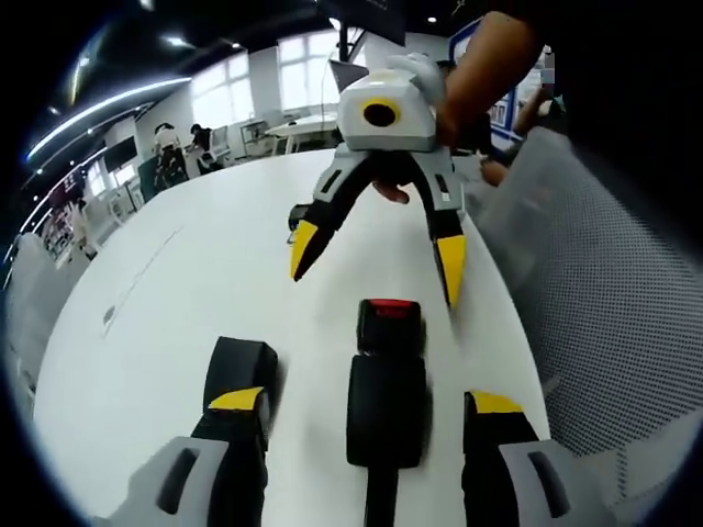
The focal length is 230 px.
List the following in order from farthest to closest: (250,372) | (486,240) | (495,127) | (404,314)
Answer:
(495,127)
(486,240)
(404,314)
(250,372)

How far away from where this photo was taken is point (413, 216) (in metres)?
0.319

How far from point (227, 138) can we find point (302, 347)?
16.932 feet

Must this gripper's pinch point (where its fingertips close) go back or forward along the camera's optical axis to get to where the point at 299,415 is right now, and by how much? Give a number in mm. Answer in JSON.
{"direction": "forward", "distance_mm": 27}

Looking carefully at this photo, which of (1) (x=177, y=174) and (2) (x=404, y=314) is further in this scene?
(1) (x=177, y=174)

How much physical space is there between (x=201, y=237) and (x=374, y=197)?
30.3 centimetres

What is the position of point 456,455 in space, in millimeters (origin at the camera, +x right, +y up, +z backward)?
(63, -118, -115)

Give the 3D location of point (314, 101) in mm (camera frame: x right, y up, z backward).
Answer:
(-905, 3391, -3384)

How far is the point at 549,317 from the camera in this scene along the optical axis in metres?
0.168

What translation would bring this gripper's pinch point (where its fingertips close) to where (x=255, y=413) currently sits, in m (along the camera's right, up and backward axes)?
(-0.048, 0.003, 0.038)

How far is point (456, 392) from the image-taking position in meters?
0.148

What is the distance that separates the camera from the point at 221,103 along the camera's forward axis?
2.997 meters

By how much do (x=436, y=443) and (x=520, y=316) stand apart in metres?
0.165

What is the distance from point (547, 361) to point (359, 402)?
0.176m

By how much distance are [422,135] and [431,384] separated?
0.615 feet

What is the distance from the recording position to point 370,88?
0.119 metres

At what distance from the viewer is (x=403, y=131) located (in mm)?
148

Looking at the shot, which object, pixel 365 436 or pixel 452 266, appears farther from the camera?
pixel 452 266

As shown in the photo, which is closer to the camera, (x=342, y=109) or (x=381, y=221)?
(x=342, y=109)

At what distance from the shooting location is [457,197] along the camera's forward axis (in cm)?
16.0

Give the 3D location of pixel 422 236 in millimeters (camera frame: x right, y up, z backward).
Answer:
(75, 55, -282)

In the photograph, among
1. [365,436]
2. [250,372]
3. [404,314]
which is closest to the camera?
[365,436]

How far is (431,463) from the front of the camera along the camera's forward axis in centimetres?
11.3

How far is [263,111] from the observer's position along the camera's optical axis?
3355 mm

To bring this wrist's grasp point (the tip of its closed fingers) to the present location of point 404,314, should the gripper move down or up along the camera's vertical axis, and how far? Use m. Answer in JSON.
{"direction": "up", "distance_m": 0.034}

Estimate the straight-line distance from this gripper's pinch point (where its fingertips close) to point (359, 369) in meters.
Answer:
0.024

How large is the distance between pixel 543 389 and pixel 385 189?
0.254 meters
